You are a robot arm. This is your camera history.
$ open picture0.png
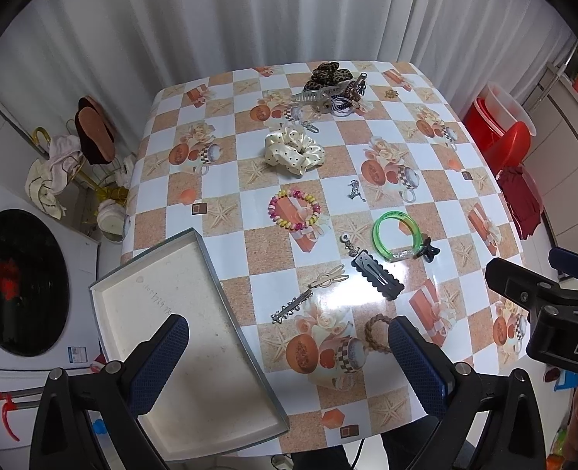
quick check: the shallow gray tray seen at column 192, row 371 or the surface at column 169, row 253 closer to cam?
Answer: The shallow gray tray seen at column 192, row 371
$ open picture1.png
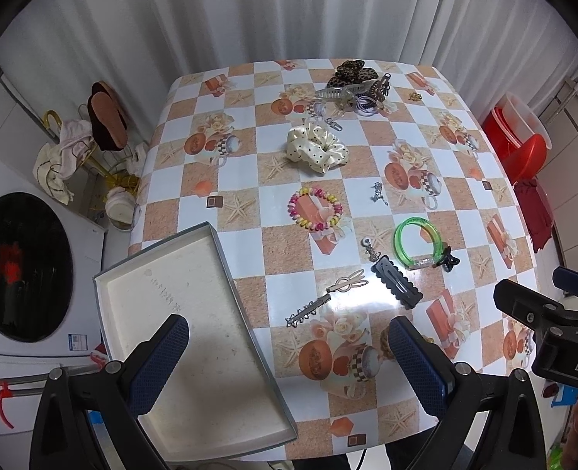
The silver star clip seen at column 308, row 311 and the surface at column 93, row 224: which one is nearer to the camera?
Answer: The silver star clip seen at column 308, row 311
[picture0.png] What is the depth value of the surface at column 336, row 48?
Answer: 59.8 centimeters
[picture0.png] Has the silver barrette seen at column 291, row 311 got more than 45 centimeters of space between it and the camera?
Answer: No
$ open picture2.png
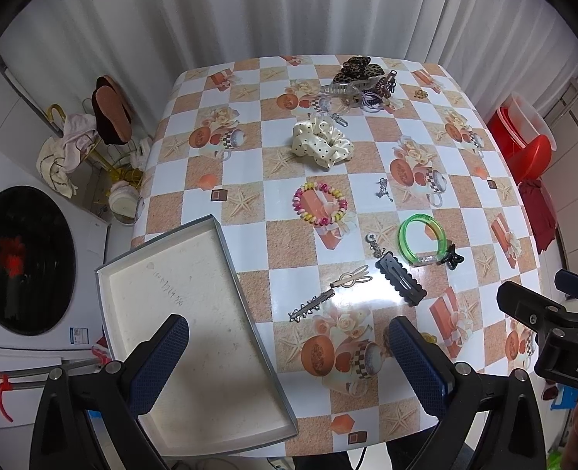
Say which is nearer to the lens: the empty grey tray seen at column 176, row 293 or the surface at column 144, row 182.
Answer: The empty grey tray seen at column 176, row 293
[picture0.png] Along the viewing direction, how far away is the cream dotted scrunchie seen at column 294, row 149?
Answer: 33.8 centimeters
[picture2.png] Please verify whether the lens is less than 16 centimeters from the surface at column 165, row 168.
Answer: No
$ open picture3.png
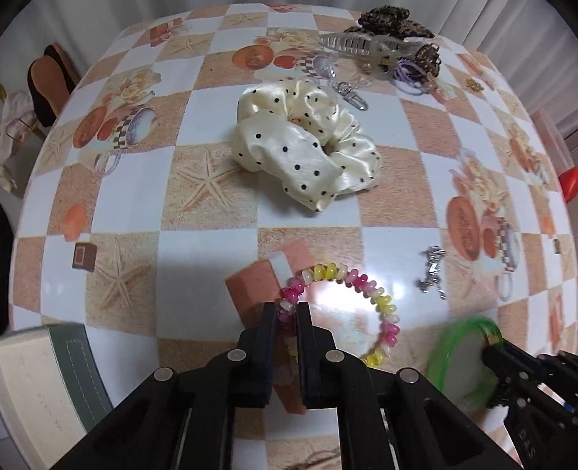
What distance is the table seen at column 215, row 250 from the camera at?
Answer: 13.6 centimeters
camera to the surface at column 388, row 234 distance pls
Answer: 14.7 centimeters
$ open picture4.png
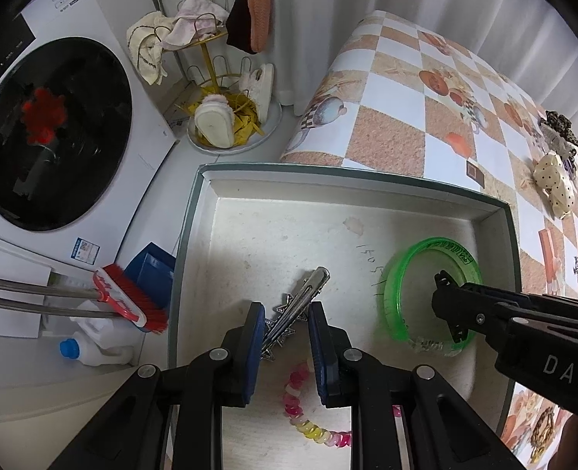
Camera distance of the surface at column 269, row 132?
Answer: 87.1 centimeters
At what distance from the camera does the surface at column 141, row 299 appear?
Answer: 57.3 centimeters
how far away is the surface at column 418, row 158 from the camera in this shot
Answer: 16.8 centimeters
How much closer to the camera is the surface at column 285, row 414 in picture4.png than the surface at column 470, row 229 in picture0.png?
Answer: 23.0 centimeters
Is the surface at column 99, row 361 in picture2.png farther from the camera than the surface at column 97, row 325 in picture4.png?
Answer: Yes
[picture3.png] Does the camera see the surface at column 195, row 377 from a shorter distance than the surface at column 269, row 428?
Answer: Yes
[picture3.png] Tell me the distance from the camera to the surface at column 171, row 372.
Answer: 5.9 centimeters
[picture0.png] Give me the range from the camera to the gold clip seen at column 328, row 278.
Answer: 31.6 centimeters
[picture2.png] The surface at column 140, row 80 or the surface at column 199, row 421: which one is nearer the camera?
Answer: The surface at column 199, row 421
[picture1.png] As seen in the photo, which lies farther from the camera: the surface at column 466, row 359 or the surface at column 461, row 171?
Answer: The surface at column 461, row 171
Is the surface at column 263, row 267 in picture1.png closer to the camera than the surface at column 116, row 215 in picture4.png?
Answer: Yes
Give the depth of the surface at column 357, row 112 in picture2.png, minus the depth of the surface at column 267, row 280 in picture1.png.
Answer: 9.5 centimeters
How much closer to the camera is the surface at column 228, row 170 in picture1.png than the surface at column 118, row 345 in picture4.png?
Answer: 17.6 centimeters
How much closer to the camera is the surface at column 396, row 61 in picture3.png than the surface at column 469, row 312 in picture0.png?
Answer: 11.2 centimeters
